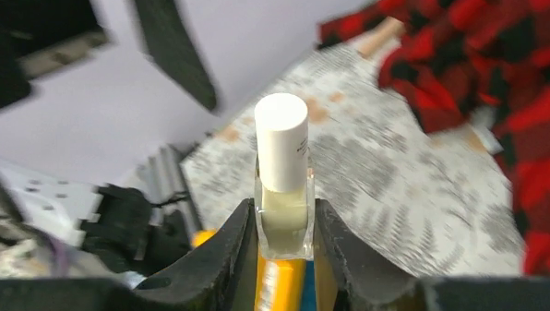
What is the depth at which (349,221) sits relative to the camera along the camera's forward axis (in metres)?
0.446

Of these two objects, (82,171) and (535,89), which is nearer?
(535,89)

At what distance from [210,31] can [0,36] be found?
1.870ft

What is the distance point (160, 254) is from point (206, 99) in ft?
1.241

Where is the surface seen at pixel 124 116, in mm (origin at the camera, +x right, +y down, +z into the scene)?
(-281, -72, 754)

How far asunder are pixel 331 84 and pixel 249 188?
208 millimetres

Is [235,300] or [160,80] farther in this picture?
[160,80]

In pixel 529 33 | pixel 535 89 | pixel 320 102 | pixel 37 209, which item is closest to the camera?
pixel 529 33

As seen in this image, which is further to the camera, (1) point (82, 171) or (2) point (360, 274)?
(1) point (82, 171)

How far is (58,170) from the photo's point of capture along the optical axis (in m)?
0.762

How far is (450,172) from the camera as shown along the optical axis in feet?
1.345

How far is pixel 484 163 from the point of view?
1.292 ft

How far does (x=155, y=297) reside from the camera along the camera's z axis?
0.067 metres

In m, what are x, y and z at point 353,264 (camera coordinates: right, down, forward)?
(0.017, 0.023, 0.085)

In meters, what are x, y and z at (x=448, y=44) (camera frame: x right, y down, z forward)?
(0.178, -0.114, 0.404)

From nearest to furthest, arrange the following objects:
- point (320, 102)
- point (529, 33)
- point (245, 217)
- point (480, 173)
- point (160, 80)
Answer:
1. point (245, 217)
2. point (529, 33)
3. point (480, 173)
4. point (320, 102)
5. point (160, 80)

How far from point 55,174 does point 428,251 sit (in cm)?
68.5

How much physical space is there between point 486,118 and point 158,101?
56.6cm

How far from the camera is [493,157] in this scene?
0.392 metres

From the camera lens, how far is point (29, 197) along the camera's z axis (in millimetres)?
438

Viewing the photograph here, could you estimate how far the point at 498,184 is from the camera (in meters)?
0.373

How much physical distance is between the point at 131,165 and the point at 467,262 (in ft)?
2.152

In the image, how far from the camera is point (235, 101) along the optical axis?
81.5cm
